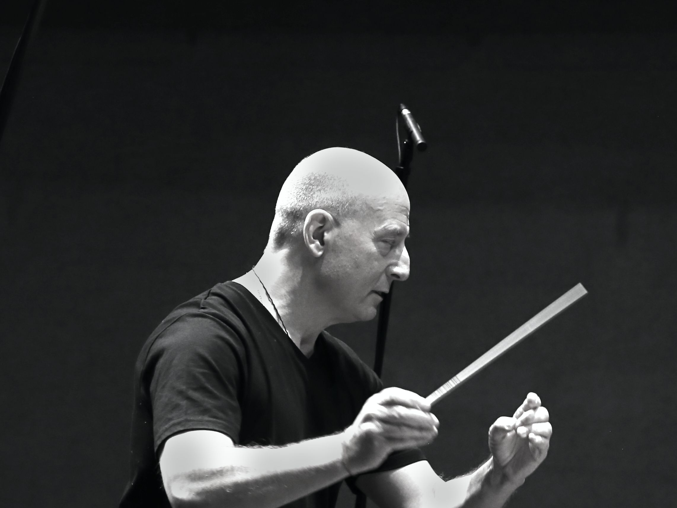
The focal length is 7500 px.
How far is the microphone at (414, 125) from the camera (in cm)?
1115.9
